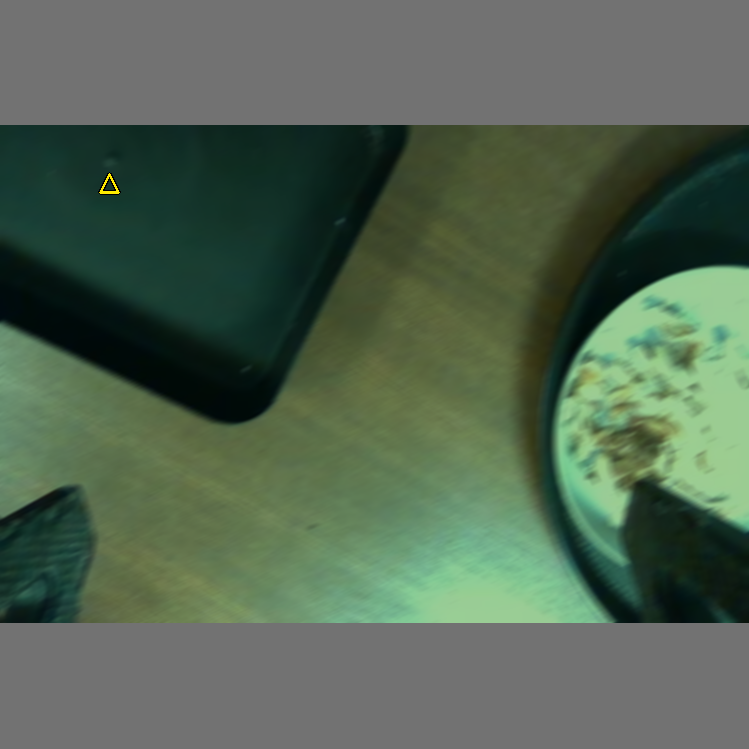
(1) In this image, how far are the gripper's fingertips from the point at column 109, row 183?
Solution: 0.270 m.
